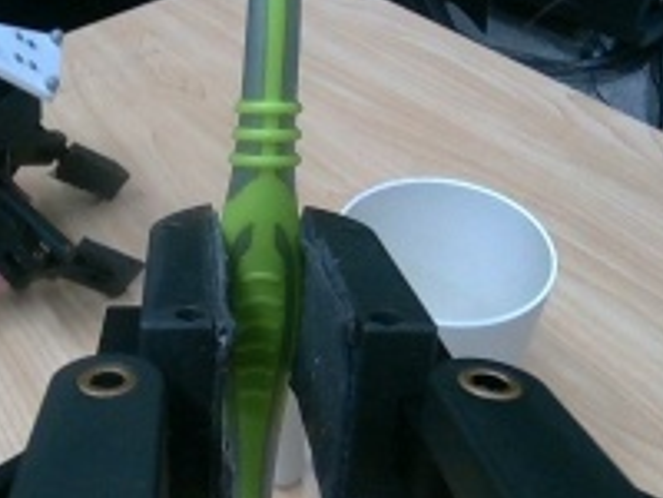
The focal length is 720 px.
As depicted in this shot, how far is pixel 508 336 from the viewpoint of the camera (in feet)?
0.826

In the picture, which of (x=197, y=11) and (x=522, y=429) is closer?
(x=522, y=429)

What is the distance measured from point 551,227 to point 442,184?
0.151 meters

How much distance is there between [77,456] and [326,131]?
0.435 m

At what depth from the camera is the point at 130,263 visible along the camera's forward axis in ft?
1.157

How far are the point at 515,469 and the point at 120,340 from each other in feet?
0.148

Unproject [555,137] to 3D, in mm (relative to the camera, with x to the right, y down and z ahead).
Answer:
(134, -69, 479)

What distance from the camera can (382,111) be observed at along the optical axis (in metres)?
0.499

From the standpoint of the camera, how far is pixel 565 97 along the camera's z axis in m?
0.512

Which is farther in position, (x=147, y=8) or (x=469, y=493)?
(x=147, y=8)

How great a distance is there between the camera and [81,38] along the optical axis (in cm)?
57.4

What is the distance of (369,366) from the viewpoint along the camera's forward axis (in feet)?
0.256

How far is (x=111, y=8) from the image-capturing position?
135.1cm

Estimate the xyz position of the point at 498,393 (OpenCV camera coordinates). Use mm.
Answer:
(16, 14, 75)

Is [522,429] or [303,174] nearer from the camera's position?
[522,429]

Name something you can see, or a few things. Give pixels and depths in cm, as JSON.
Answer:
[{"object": "white mug", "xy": [459, 253], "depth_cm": 31.1}]

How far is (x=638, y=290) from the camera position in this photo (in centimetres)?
39.1
